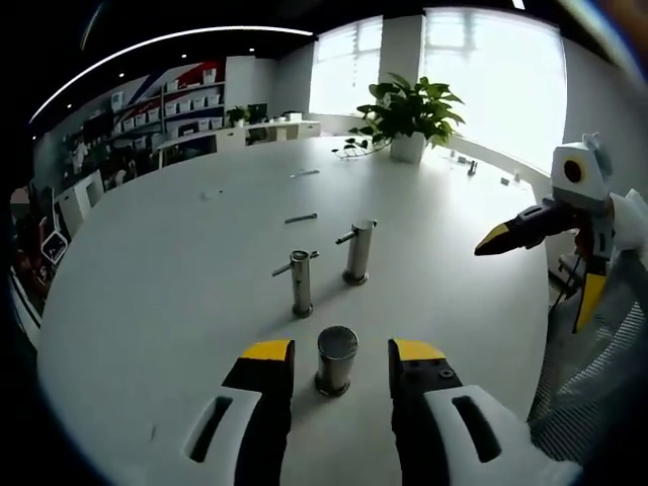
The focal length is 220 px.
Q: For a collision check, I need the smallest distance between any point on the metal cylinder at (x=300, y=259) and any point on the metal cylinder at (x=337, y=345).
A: 56 mm
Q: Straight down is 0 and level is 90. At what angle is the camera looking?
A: 55 deg
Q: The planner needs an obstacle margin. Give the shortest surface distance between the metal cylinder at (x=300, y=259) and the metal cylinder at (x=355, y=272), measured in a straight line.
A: 51 mm
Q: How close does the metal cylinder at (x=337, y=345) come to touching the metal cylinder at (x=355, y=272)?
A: 98 mm
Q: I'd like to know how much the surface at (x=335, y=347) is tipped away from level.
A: 2 deg
